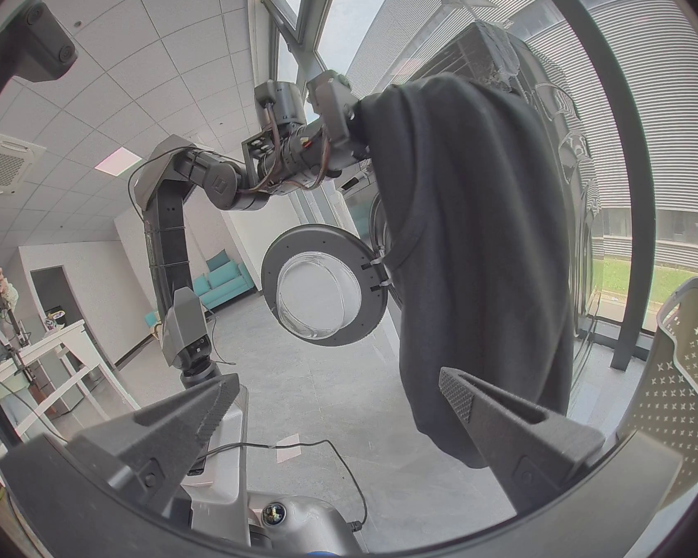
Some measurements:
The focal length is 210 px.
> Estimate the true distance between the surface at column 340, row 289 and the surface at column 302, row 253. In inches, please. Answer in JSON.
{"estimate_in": 7}
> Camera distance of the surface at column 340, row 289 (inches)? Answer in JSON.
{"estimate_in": 28}
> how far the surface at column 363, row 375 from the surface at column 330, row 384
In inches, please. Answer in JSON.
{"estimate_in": 6}
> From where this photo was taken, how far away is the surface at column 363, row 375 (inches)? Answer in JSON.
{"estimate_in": 37}
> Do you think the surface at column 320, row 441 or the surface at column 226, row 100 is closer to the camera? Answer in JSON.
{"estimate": "surface at column 320, row 441"}
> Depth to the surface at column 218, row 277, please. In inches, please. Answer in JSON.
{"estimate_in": 162}
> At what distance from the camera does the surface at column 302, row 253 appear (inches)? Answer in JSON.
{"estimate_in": 27}
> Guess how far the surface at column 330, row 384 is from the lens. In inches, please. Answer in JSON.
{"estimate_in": 38}
